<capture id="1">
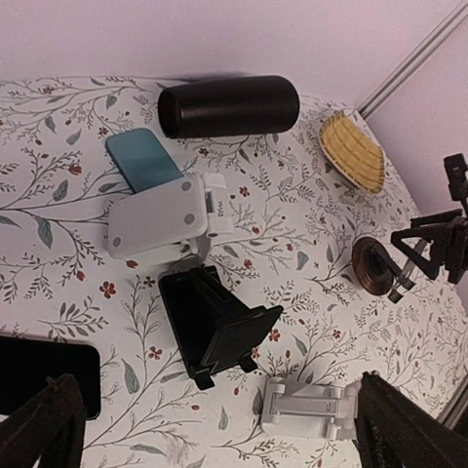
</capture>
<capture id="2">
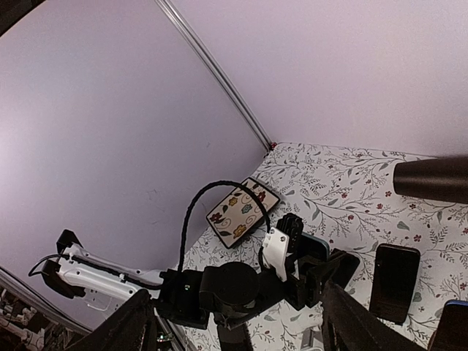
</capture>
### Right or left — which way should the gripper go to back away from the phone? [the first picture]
right

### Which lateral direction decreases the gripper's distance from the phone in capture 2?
right

